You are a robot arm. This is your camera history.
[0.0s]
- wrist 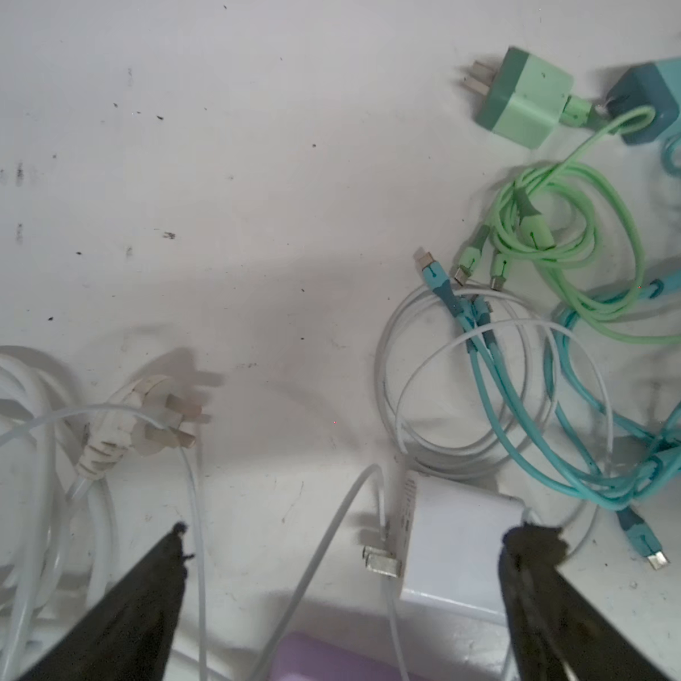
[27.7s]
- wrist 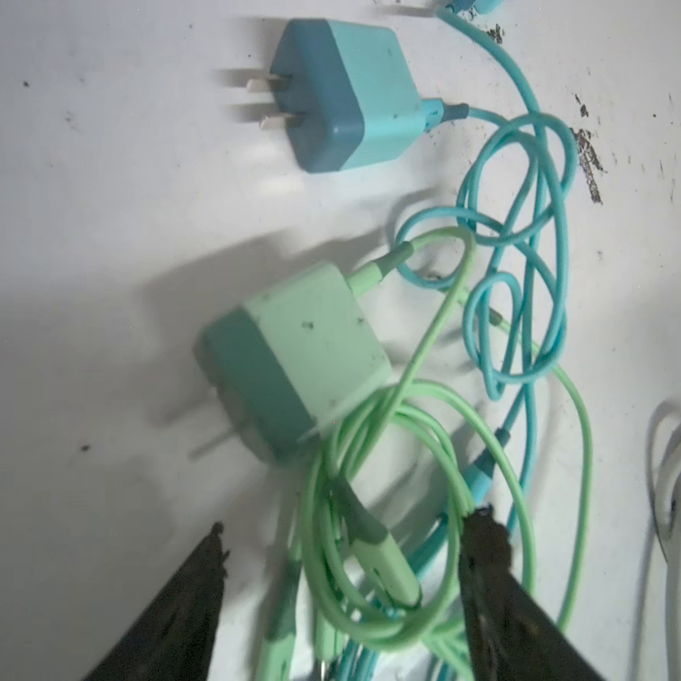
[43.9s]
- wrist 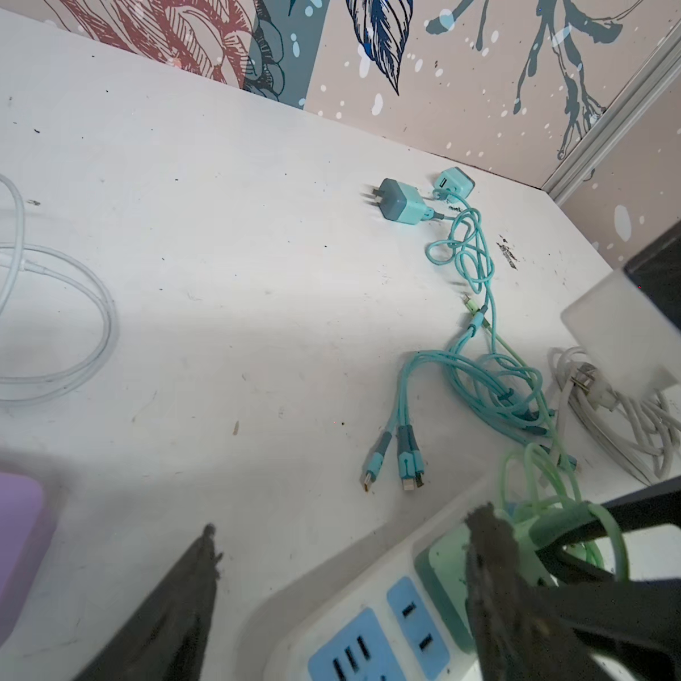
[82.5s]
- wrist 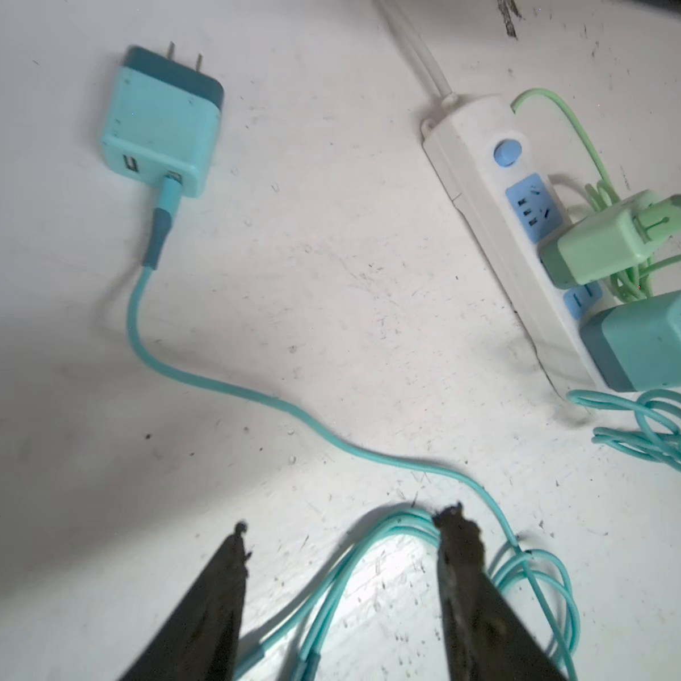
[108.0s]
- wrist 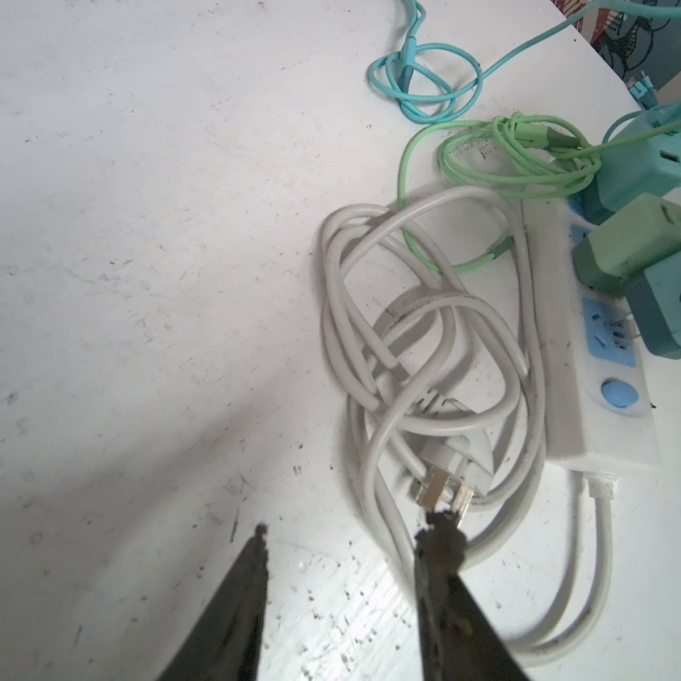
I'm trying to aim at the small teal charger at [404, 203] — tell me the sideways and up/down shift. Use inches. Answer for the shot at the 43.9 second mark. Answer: right by 3.0; up by 0.7
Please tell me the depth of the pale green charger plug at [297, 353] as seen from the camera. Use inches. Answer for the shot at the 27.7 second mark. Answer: 4.0
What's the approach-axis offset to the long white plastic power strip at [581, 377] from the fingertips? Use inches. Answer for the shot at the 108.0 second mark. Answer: 4.2
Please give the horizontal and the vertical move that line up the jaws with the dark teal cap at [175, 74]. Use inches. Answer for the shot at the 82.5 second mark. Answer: left by 2.7; up by 4.2
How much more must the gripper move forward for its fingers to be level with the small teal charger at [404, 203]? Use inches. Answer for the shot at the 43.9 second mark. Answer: 14.5
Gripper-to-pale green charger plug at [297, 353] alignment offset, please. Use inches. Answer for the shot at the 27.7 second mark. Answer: left by 0.4; up by 1.5
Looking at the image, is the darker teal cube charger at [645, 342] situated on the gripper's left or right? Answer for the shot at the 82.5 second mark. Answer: right
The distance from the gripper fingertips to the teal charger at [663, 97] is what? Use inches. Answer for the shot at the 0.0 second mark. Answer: 12.1
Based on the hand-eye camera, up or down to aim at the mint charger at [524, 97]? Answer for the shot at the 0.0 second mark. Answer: up
